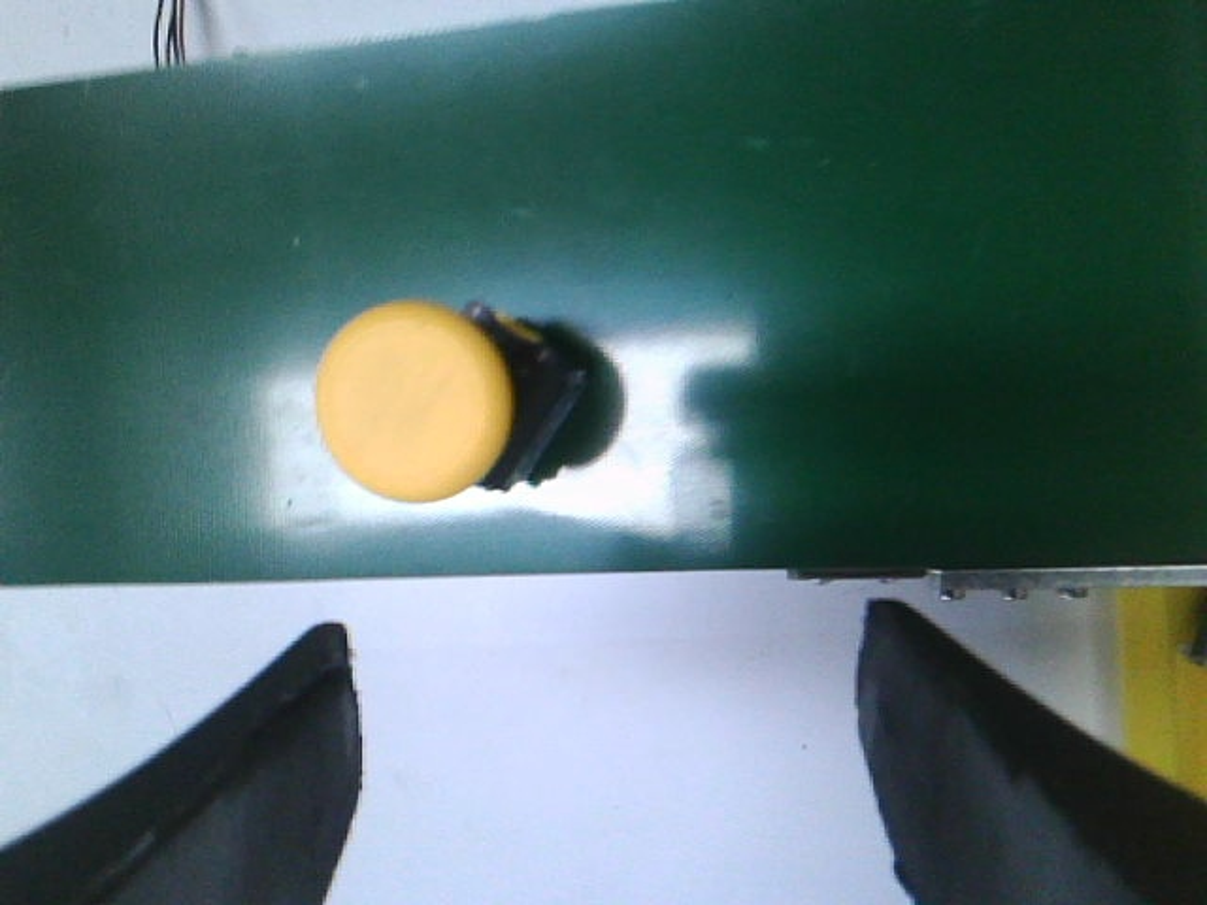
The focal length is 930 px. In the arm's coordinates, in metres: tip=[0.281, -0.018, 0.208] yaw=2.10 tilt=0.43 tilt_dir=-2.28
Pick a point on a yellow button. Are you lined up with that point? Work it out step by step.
Yellow button: pixel (412, 394)
Spot straight below the gripper: (688, 579)
Error right in the image ≈ -0.046 m
Error up in the image ≈ 0.043 m
Image right, in the arm's axes = (cos(yaw), sin(yaw)) = (cos(2.10), sin(2.10)) = (-0.505, 0.863)
Image up, in the arm's axes = (-sin(yaw), cos(yaw)) = (-0.863, -0.505)
Move = error right × image right + error up × image up = -0.046 × (-0.505, 0.863) + 0.043 × (-0.863, -0.505) = (-0.014, -0.061) m
New position = tip + move = (0.281, -0.018) + (-0.014, -0.061) = (0.267, -0.079) m
Distance to move = √((-0.014)² + (-0.061)²) = 0.063 m
Lined up (within 0.02 m)? 0.063 ≥ 0.02, so no
